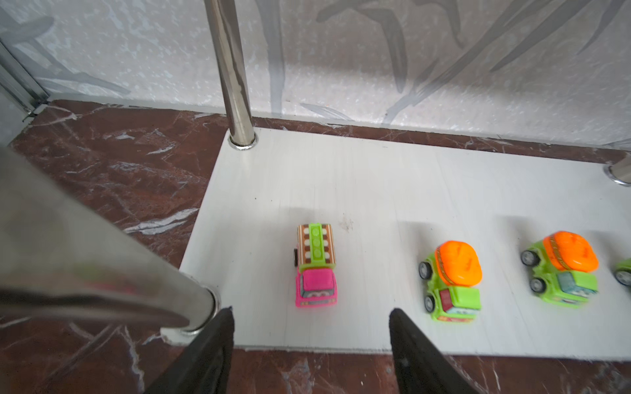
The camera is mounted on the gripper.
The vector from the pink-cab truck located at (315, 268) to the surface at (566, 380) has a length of 277mm.
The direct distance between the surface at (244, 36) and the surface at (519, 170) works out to 389mm.
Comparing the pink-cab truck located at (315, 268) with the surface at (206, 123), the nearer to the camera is the pink-cab truck located at (315, 268).
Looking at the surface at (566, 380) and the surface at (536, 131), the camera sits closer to the surface at (566, 380).
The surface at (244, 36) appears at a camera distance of 309mm.
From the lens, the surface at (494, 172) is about 257mm away.
